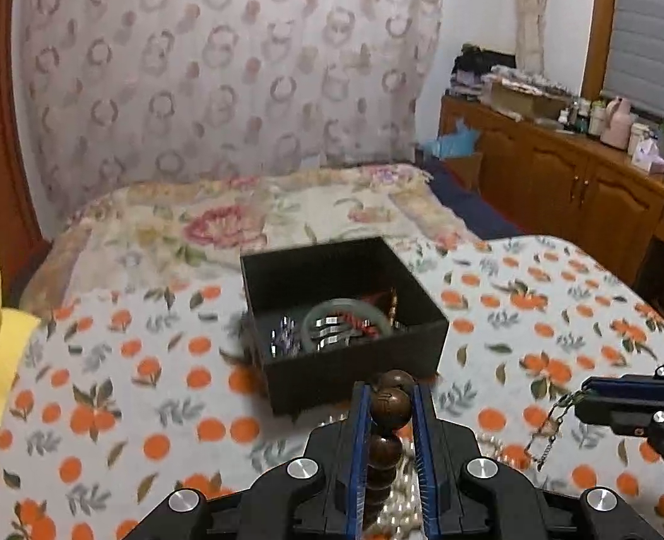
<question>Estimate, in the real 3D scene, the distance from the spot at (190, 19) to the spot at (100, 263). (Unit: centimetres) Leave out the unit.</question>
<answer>141.8</answer>
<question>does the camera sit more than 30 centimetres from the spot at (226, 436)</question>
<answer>No</answer>
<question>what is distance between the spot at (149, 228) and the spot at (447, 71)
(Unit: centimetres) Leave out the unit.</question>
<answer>192.9</answer>
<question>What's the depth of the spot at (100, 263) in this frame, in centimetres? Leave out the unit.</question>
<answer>88.8</answer>
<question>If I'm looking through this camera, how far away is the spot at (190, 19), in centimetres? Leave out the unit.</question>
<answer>157.3</answer>
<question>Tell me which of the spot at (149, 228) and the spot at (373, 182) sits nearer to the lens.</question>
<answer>spot at (149, 228)</answer>
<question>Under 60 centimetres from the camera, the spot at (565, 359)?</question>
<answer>Yes</answer>
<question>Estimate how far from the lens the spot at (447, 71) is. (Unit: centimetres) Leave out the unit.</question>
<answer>209.9</answer>
